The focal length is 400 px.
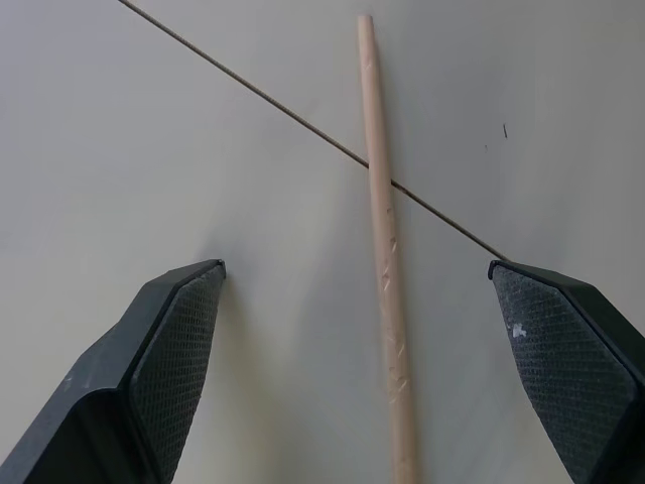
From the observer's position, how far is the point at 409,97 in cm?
12.0

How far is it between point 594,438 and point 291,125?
98 millimetres

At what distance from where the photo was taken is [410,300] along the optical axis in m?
0.11

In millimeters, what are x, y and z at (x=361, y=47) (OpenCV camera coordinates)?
(12, -59, 119)

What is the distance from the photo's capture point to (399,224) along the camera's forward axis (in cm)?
11.5

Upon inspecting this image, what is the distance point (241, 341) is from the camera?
103 millimetres

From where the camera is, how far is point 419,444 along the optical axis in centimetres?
10.4

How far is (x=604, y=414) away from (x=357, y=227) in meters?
0.07

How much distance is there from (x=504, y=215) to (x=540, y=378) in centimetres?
5.7

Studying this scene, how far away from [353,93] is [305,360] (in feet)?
0.26

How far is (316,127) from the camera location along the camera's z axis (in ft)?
0.38

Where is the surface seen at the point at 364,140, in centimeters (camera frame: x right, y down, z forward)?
(1.2, -3.0, 11.8)

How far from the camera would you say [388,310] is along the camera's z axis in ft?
0.36

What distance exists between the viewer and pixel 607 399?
0.199ft

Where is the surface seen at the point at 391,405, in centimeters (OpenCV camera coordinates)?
(1.8, 4.3, 10.5)

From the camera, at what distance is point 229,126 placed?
0.11m

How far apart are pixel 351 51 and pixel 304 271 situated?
67 mm

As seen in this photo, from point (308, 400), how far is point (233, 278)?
0.122 ft
